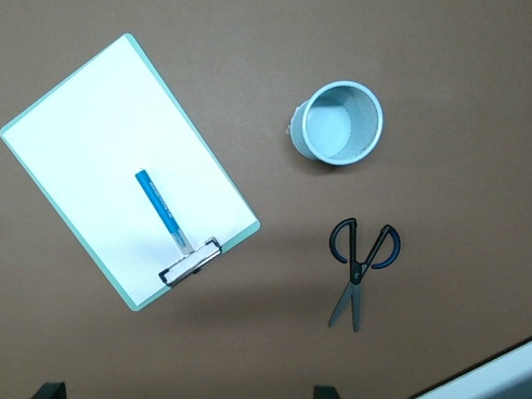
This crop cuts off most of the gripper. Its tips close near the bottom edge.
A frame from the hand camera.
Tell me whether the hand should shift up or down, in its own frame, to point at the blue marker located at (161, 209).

Shift up.

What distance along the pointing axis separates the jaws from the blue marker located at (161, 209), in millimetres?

Estimated 410 millimetres.

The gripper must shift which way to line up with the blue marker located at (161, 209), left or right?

Left, as far as I can tell.

